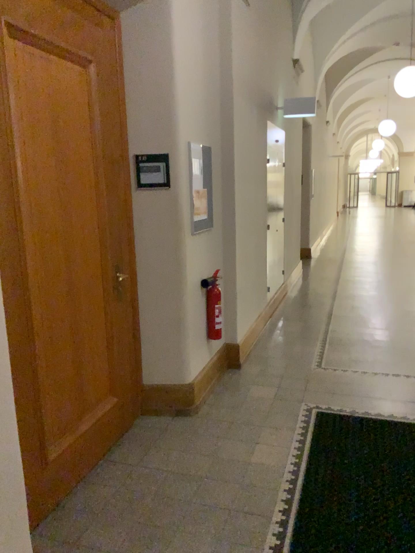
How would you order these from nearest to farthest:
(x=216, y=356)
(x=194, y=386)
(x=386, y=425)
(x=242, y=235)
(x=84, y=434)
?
(x=84, y=434) → (x=386, y=425) → (x=194, y=386) → (x=216, y=356) → (x=242, y=235)

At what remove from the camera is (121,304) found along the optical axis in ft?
9.18

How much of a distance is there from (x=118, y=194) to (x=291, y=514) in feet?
6.40

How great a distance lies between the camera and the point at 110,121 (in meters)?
2.68

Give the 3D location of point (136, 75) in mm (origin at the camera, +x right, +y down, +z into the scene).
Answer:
(-421, -1165, 2734)

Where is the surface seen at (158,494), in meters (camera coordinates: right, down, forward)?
(-0.24, 1.12, 2.29)

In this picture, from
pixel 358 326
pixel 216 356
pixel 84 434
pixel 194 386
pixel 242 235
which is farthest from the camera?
pixel 358 326

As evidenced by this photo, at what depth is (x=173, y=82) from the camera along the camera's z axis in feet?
9.11

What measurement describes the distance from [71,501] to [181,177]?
191 centimetres

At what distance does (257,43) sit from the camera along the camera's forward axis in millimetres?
4355

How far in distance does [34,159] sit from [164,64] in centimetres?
119

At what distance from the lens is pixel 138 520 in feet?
6.91

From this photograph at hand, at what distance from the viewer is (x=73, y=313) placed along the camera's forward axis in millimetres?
2352

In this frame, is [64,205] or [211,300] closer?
[64,205]

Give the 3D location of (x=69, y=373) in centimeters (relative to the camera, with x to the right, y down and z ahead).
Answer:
(-70, 53, 233)

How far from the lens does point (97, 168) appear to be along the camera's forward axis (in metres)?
2.55

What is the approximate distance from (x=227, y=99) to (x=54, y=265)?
7.17 feet

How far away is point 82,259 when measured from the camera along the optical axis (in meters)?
2.41

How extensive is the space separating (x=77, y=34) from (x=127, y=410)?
2.19 meters

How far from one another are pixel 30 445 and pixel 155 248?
1380 millimetres

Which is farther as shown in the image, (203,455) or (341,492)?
(203,455)

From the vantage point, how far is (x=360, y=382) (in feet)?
11.5
